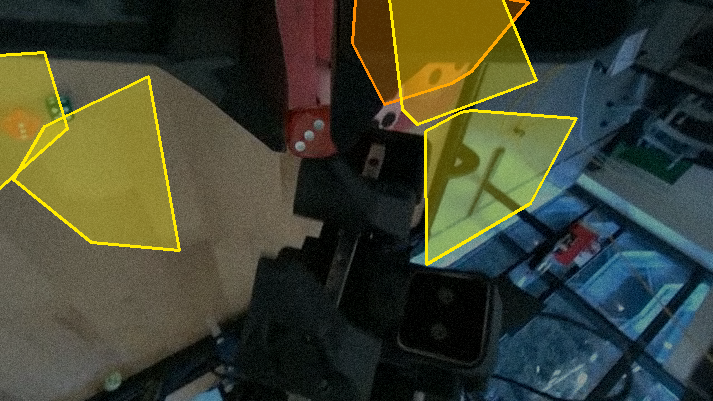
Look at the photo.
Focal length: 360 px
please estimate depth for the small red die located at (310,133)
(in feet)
It's roughly 0.3 feet from the lens.
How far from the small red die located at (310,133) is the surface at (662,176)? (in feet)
Approximately 15.3 feet.
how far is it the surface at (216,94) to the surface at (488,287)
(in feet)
Estimated: 0.5 feet.
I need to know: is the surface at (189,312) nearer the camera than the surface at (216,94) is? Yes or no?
no
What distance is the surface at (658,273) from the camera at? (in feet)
It's about 11.1 feet away.
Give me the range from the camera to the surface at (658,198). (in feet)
That's 11.8 feet.
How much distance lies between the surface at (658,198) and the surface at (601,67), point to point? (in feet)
5.7 feet
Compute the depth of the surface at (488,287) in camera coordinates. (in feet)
Its depth is about 0.6 feet.
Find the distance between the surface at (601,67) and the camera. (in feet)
The surface at (601,67) sits about 9.2 feet away.
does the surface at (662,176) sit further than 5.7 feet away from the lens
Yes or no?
yes
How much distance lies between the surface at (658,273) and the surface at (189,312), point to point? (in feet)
I'd say 14.1 feet.
